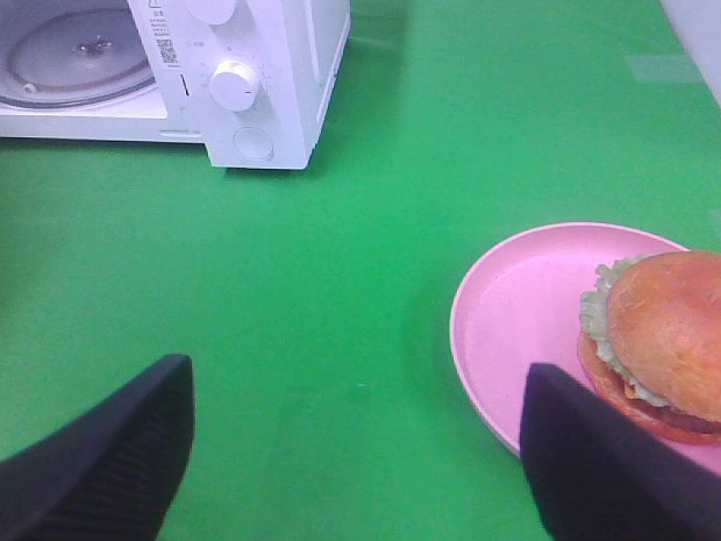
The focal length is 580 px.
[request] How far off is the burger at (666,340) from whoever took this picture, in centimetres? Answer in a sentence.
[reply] The estimated depth of the burger at (666,340) from the camera is 31.2 cm.
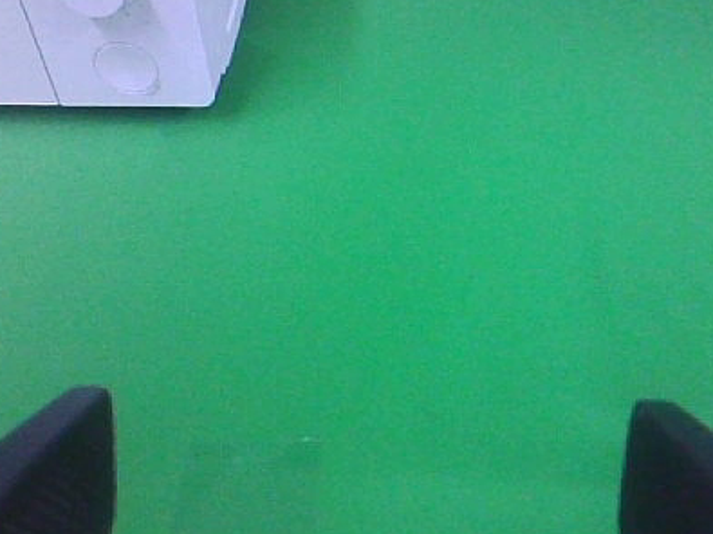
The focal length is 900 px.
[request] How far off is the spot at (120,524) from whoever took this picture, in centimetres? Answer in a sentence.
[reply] The estimated depth of the spot at (120,524) from the camera is 38.4 cm.
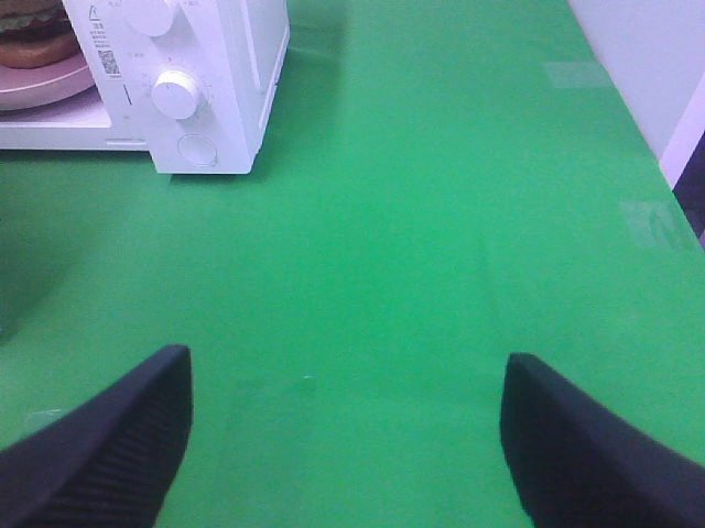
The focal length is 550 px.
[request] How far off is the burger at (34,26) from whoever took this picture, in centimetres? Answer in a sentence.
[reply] The estimated depth of the burger at (34,26) from the camera is 52.9 cm.
